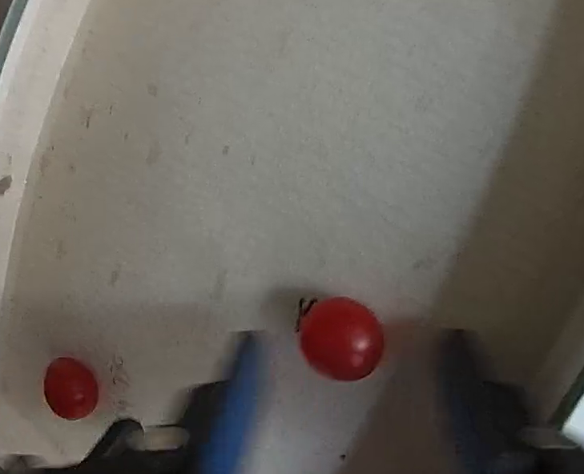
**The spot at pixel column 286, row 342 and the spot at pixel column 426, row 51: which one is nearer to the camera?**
the spot at pixel column 426, row 51

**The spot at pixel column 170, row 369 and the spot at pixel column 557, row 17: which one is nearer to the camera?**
the spot at pixel column 557, row 17

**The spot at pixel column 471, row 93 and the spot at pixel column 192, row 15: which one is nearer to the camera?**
the spot at pixel column 471, row 93

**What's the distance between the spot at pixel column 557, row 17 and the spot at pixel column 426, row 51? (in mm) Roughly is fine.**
around 37 millimeters

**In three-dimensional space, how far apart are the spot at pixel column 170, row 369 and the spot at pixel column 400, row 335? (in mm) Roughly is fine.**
around 80 millimeters

